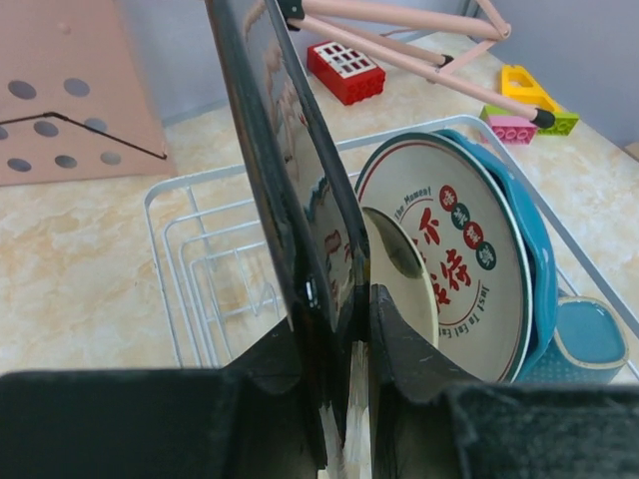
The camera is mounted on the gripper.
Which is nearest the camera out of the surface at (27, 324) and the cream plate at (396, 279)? The cream plate at (396, 279).
